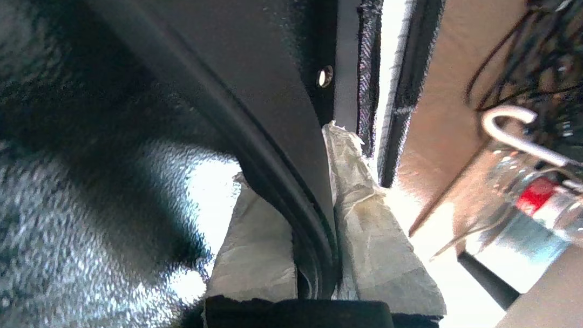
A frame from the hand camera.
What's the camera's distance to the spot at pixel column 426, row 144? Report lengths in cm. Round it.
49 cm or so.
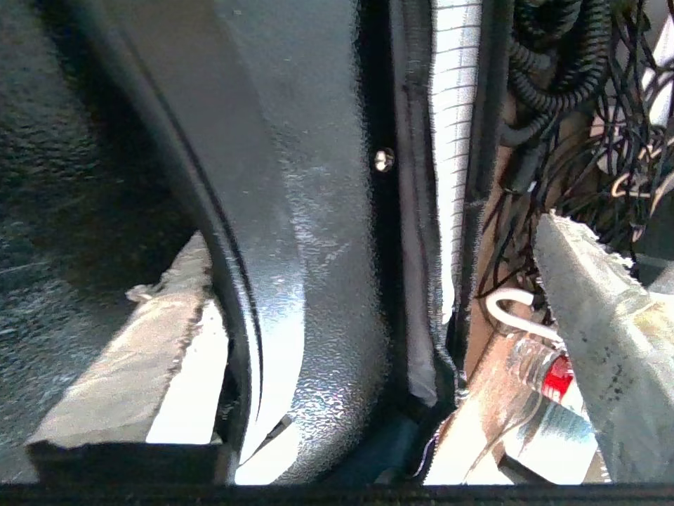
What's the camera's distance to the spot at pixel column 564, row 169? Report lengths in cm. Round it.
49 cm or so.
